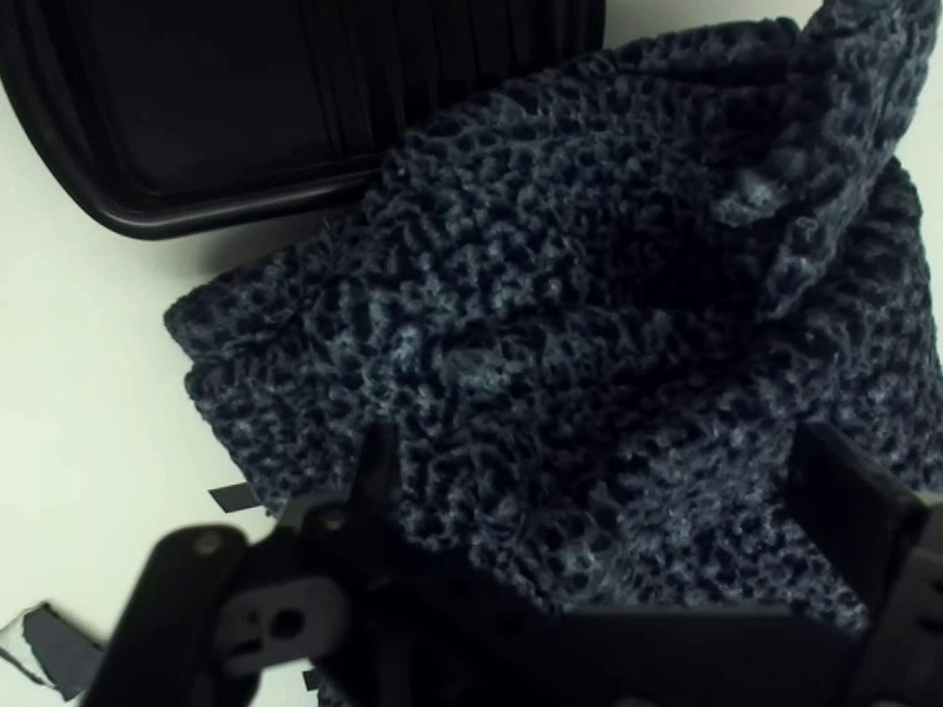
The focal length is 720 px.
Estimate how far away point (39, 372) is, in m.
0.39
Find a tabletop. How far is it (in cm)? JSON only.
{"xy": [16, 373], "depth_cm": 38.8}
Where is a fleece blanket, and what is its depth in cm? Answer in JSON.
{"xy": [566, 345], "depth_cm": 27.1}
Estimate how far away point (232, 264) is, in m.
0.37
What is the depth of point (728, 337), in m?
0.27
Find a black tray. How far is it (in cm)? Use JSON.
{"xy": [202, 109], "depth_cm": 33.3}
